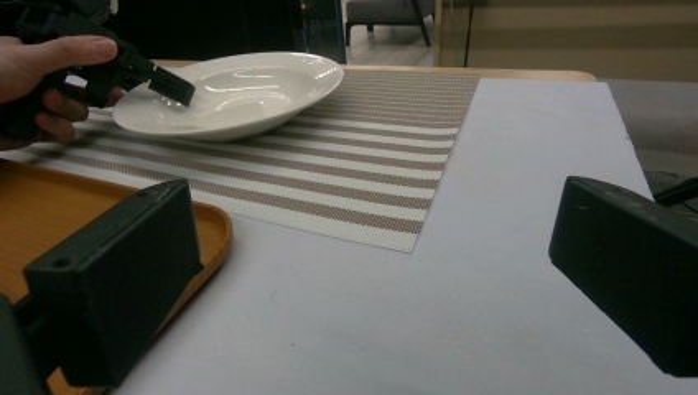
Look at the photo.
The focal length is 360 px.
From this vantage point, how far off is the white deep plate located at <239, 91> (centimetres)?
40.5
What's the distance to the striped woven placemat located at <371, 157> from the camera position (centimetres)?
27.8
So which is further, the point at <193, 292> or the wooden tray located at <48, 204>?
wooden tray located at <48, 204>
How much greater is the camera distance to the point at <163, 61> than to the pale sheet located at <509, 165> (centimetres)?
40.3
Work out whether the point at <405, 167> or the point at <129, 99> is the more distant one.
point at <129, 99>
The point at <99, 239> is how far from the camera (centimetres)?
6.1
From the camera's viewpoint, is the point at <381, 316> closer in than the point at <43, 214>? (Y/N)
Y
